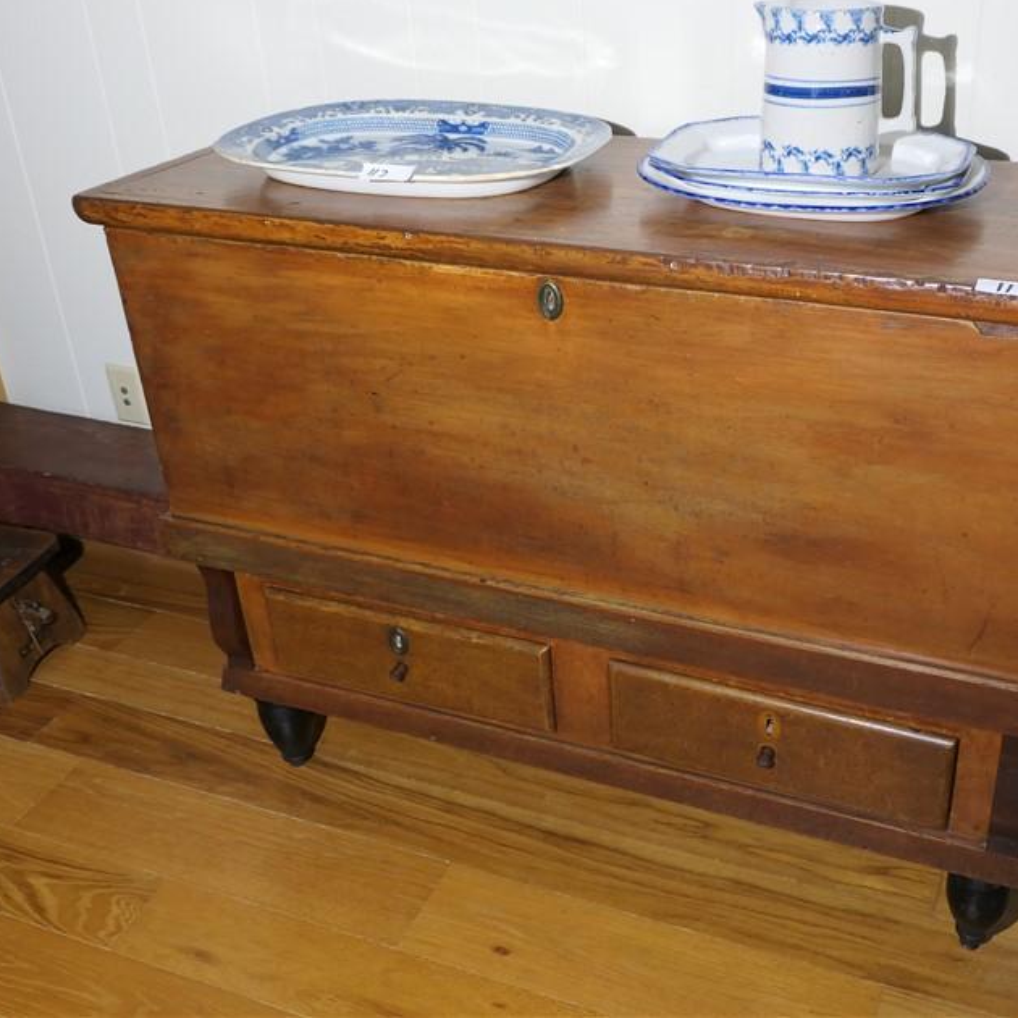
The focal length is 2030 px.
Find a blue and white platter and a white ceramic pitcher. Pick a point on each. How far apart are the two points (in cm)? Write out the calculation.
Blue and white platter: pixel (417, 146), depth ≈ 236.7 cm
White ceramic pitcher: pixel (826, 84), depth ≈ 208.8 cm
Difference across the image ≈ 45.1 cm
Depth difference = 236.7 − 208.8 = 27.9 cm
Distance = √(difference across the image² + depth difference²) = √(45.1² + 27.9²) = 53.0 cm
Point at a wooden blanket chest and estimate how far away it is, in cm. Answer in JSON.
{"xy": [658, 477], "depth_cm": 215.4}
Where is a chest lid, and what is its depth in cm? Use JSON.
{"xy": [721, 251], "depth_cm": 203.0}
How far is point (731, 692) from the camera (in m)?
2.29
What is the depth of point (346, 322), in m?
2.21
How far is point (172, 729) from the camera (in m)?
2.79
